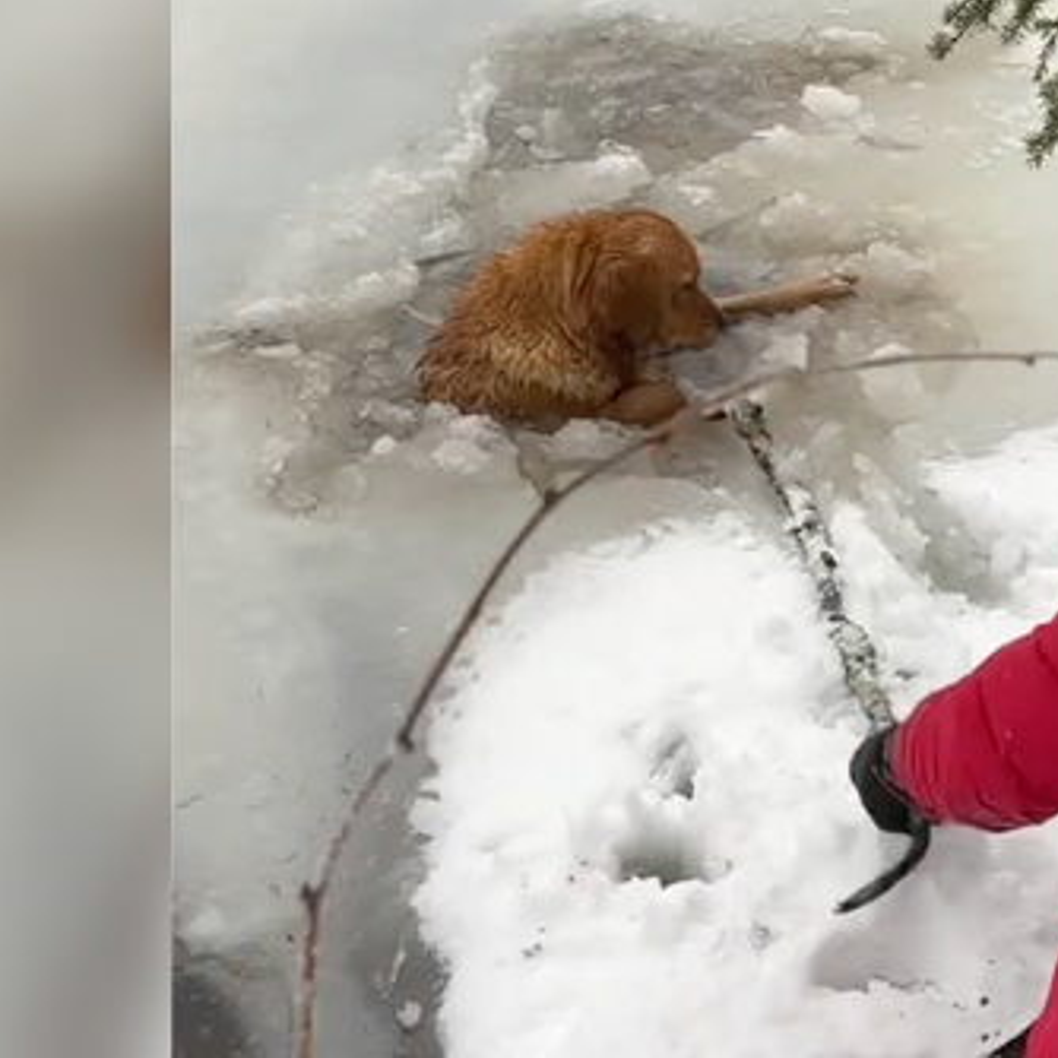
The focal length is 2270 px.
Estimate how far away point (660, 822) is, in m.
3.435
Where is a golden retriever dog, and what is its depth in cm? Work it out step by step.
Position in the image: (590, 321)
Endpoints: (419, 362), (853, 277)
Size in pixels = sqrt((853 - 419)^2 + (362 - 277)^2) = 442 px
Actual size: about 68.0 cm
Depth = focal length * actual size / size in pixels = 2270 * 68.0 / 442 = 349.2 cm
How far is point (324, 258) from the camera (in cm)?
351.6
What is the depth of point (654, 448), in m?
3.490
